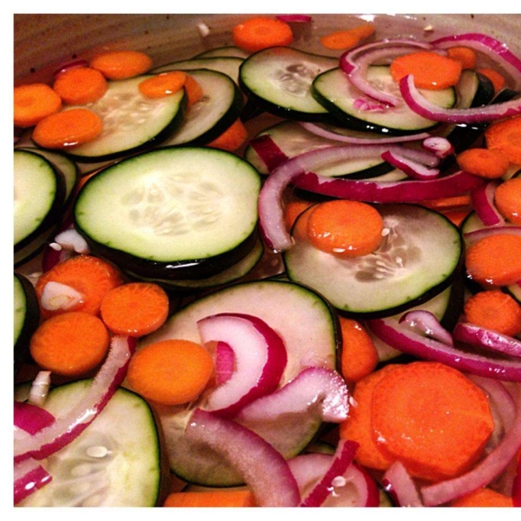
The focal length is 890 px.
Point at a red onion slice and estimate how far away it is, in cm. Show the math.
Location: (81, 408)
Opposite edges: (18, 461), (135, 339)
Size in pixels = sqrt((135 - 18)^2 + (461 - 339)^2) = 169 px
Actual size: about 4.2 cm
Distance = focal length * actual size / size in pixels = 890 * 4.2 / 169 = 22.1 cm
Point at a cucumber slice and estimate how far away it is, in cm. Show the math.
Location: (171, 213)
Opposite edges: (75, 218), (256, 206)
Size in pixels = sqrt((256 - 75)^2 + (218 - 206)^2) = 181 px
Actual size: about 5.2 cm
Distance = focal length * actual size / size in pixels = 890 * 5.2 / 181 = 25.6 cm
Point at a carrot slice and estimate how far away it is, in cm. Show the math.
Location: (431, 418)
Opposite edges: (380, 380), (479, 456)
Size in pixels = sqrt((479 - 380)^2 + (456 - 380)^2) = 125 px
Actual size: about 3.1 cm
Distance = focal length * actual size / size in pixels = 890 * 3.1 / 125 = 22.1 cm
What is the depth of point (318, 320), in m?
0.231
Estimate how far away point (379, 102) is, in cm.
29.8
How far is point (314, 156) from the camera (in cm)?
27.7
